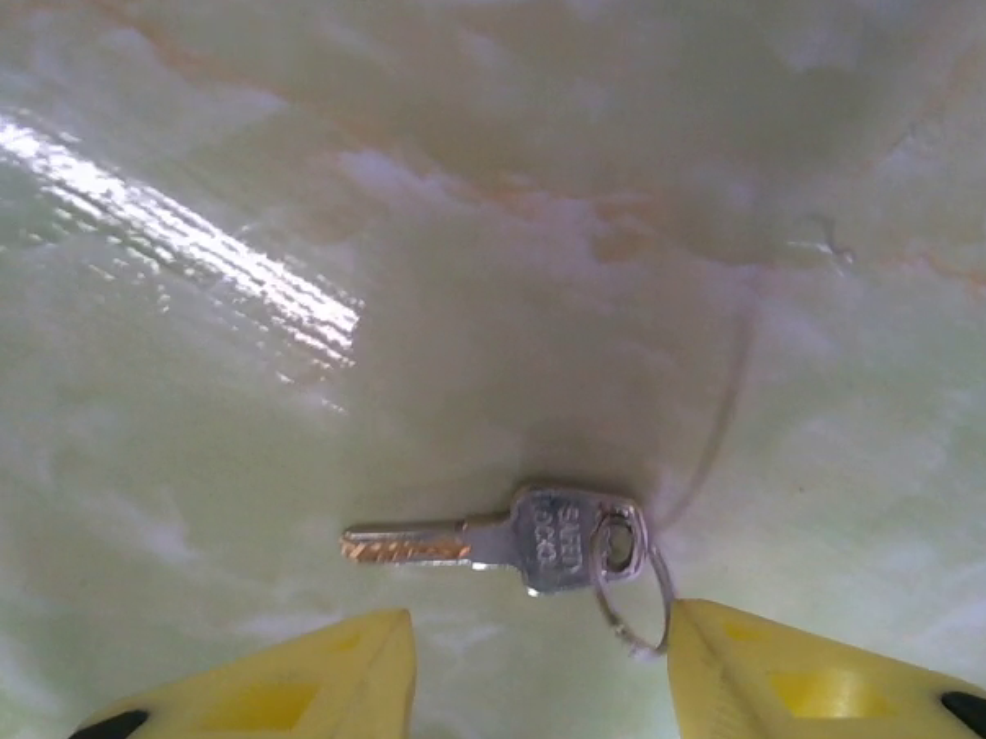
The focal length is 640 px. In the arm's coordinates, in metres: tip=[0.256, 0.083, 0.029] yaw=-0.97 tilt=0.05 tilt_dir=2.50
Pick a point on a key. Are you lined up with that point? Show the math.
Key: at (509, 548)
Spot straight below the gripper: (543, 546)
Gap right in the picture ≈ -0.006 m
Gap up in the picture ≈ -0.001 m
Picture right, in the arm's axes = (cos(yaw), sin(yaw)) = (cos(-0.97), sin(-0.97)) = (0.565, -0.825)
Picture up, in the arm's axes = (-sin(yaw), cos(yaw)) = (0.825, 0.565)
Move = gap right · picture right + gap up · picture up = -0.006 · (0.565, -0.825) + (-0.001) · (0.825, 0.565) = (-0.004, 0.004) m
Goal = tip + move = (0.256, 0.083) + (-0.004, 0.004) = (0.252, 0.087) m
Distance to move = √((-0.004)² + 0.004²) = 0.006 m
Lined up (within 0.02 m)? 0.006 < 0.02, so yes
